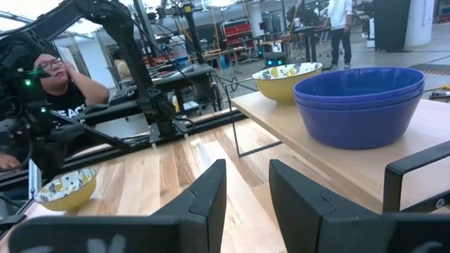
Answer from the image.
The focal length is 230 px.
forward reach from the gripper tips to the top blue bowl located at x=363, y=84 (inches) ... 7.2
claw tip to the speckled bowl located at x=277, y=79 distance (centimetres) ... 26.8
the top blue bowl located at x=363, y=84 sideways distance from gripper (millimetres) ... 157 right
